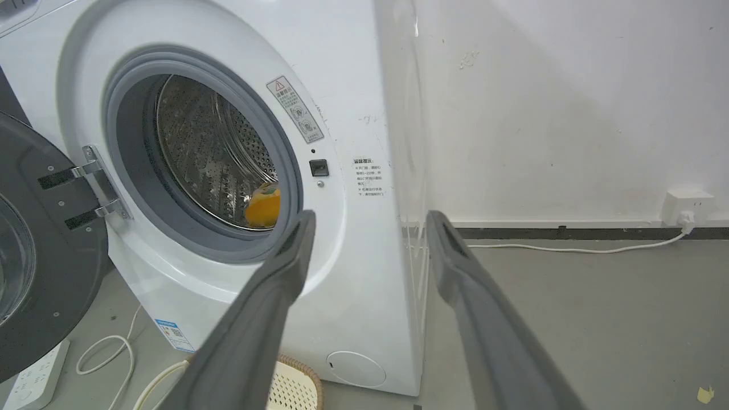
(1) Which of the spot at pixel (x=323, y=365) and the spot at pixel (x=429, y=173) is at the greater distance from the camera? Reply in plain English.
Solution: The spot at pixel (x=429, y=173) is the more distant one.
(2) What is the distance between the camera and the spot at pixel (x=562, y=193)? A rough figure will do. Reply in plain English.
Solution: About 77 centimetres from the camera.
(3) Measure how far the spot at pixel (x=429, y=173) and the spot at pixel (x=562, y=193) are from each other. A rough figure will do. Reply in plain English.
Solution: About 37 centimetres apart.
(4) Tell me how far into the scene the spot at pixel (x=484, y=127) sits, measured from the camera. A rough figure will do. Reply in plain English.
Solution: Estimated at 75 centimetres.
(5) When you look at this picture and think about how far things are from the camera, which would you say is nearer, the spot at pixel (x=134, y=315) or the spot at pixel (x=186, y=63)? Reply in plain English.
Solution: Should be the spot at pixel (x=186, y=63).
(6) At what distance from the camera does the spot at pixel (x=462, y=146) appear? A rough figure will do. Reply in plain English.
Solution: About 79 centimetres from the camera.
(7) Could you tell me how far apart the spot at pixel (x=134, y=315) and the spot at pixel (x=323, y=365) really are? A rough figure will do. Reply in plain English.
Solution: Best guess: 72 centimetres.
